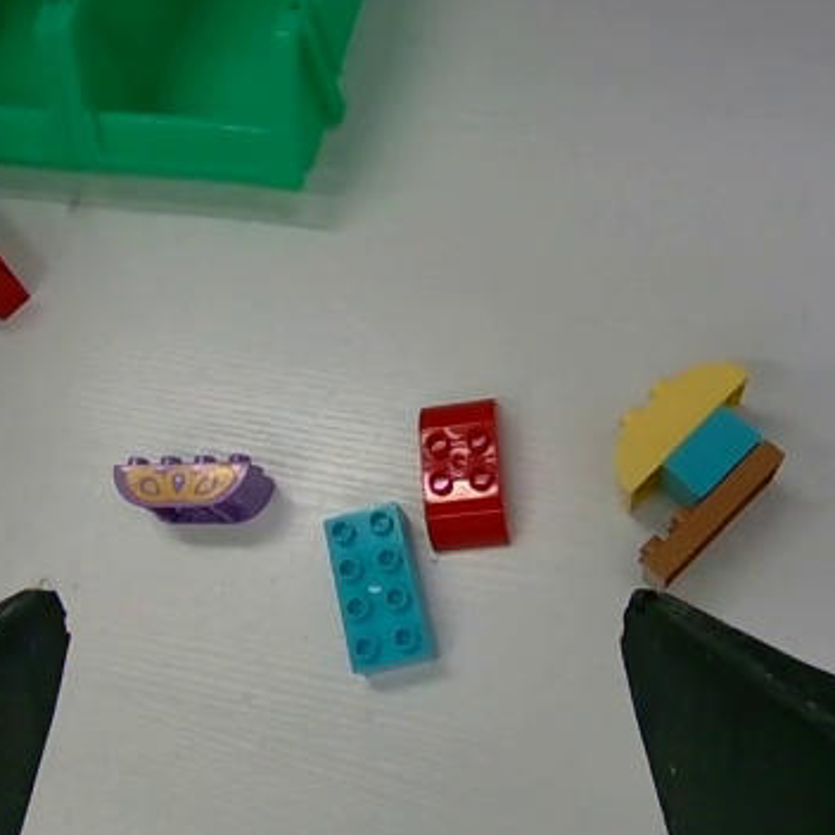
If the gripper were lined up over the purple brick at (195, 489) but meant to reach the cyan brick at (380, 587), which way should it shift in the image, right or left? Return JSON. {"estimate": "right"}
To blur out the purple brick at (195, 489) for privacy, which half of the image should I blur, right or left? Return JSON. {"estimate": "left"}
